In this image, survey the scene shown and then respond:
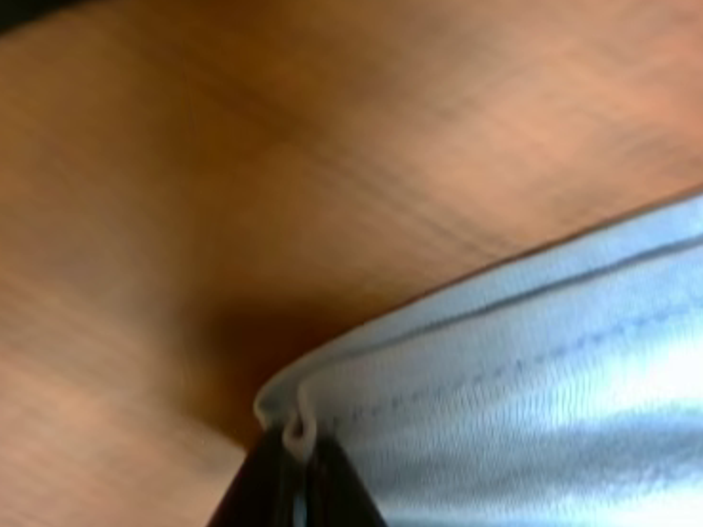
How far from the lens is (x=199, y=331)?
0.096 m

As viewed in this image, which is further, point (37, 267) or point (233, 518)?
point (37, 267)

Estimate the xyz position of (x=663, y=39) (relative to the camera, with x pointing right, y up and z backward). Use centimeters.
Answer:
(4.3, 3.1, -8.7)

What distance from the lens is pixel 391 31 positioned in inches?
3.33

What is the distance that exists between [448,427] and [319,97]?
0.055 metres

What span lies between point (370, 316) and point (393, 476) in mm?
28

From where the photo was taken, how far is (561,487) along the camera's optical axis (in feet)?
0.347

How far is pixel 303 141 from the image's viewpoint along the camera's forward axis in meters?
0.088

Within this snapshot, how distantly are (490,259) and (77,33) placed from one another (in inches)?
2.64

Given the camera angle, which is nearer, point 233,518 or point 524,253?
point 233,518

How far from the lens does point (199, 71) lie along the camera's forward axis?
3.33 inches

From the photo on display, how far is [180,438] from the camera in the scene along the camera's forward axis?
0.330ft

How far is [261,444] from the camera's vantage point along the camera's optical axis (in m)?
0.086

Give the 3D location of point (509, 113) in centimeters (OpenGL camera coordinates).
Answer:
(2.2, 2.1, -8.8)

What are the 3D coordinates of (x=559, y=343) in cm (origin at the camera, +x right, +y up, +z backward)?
(3.2, -1.2, -9.8)

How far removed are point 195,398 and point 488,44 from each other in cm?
6.9

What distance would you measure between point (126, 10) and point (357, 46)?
0.032m

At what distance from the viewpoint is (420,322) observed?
0.095 metres

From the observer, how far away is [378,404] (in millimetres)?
99

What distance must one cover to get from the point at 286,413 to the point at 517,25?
0.221 feet
